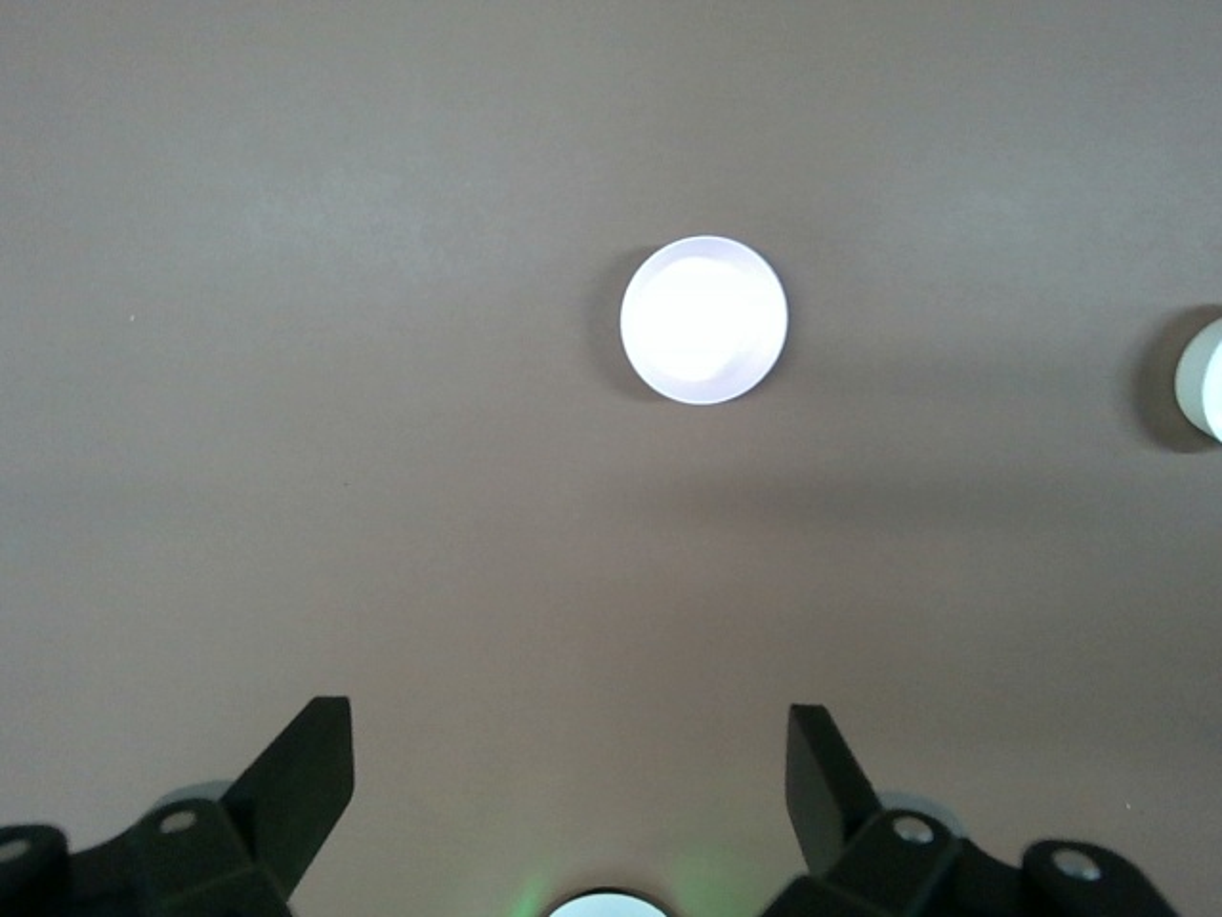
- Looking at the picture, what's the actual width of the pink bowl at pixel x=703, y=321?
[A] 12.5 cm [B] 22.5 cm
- [A]
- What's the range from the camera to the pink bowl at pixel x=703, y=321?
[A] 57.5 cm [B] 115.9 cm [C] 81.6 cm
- [A]
